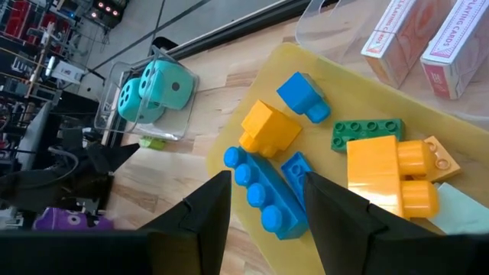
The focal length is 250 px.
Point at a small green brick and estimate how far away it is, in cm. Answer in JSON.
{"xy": [350, 130], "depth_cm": 25.4}
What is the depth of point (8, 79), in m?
4.004
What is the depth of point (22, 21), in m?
4.106
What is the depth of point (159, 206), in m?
0.505
